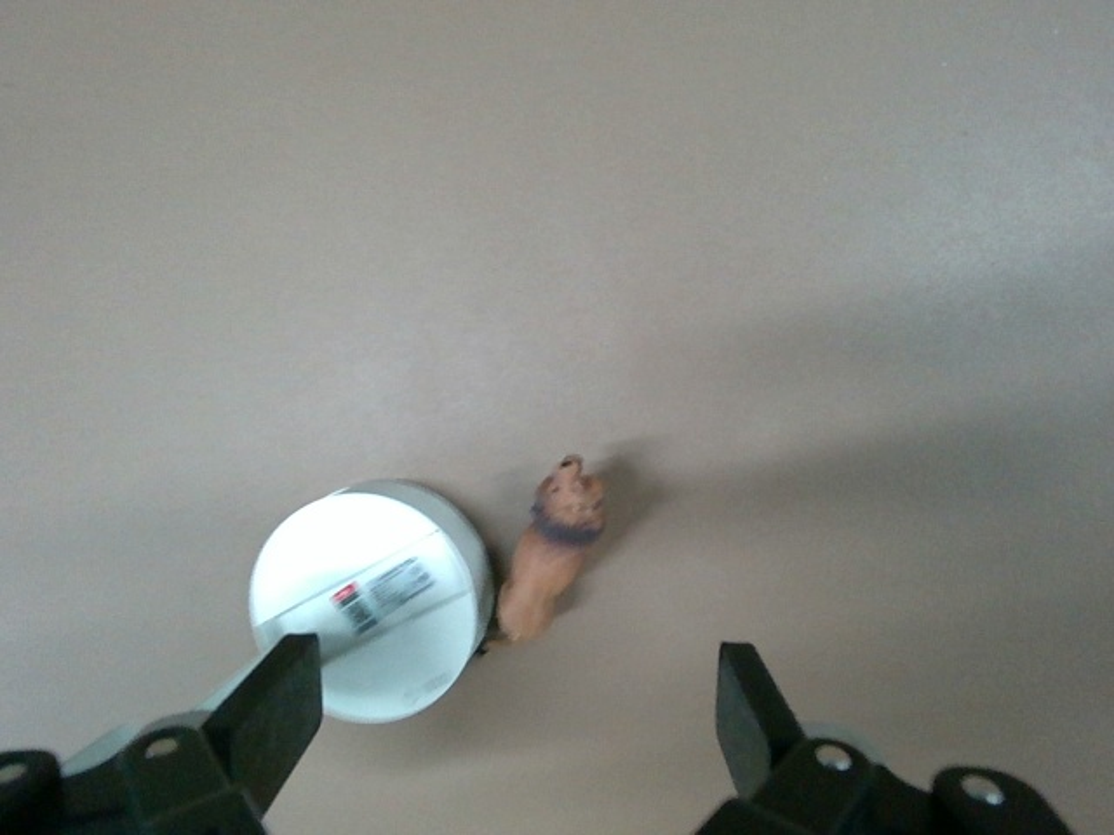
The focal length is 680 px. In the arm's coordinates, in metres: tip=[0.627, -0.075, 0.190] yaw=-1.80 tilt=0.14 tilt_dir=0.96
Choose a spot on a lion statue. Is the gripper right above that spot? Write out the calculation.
Lion statue: pixel (552, 561)
Going straight down, the gripper lands at: (576, 560)
Offset right in the picture ≈ -0.011 m
Offset up in the picture ≈ -0.001 m
Picture right, in the arm's axes = (cos(yaw), sin(yaw)) = (cos(-1.80), sin(-1.80)) = (-0.227, -0.974)
Picture up, in the arm's axes = (-sin(yaw), cos(yaw)) = (0.974, -0.227)
Move = offset right * picture right + offset up * picture up = -0.011 * (-0.227, -0.974) + (-0.001) * (0.974, -0.227) = (0.002, 0.011) m
New position = tip + move = (0.627, -0.075) + (0.002, 0.011) = (0.629, -0.064) m
Distance to move = sqrt(0.002^2 + 0.011^2) = 0.011 m
Lined up (within 0.02 m)? 0.011 < 0.02, so yes
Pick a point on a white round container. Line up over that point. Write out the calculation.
White round container: pixel (368, 602)
Going straight down, the gripper lands at: (576, 560)
Offset right in the picture ≈ -0.110 m
Offset up in the picture ≈ -0.032 m
Picture right, in the arm's axes = (cos(yaw), sin(yaw)) = (cos(-1.80), sin(-1.80)) = (-0.227, -0.974)
Picture up, in the arm's axes = (-sin(yaw), cos(yaw)) = (0.974, -0.227)
Move = offset right * picture right + offset up * picture up = -0.110 * (-0.227, -0.974) + (-0.032) * (0.974, -0.227) = (-0.006, 0.114) m
New position = tip + move = (0.627, -0.075) + (-0.006, 0.114) = (0.621, 0.039) m
Distance to move = sqrt((-0.006)^2 + 0.114^2) = 0.114 m
Already lined up (within 0.02 m)? 0.114 >= 0.02, so no
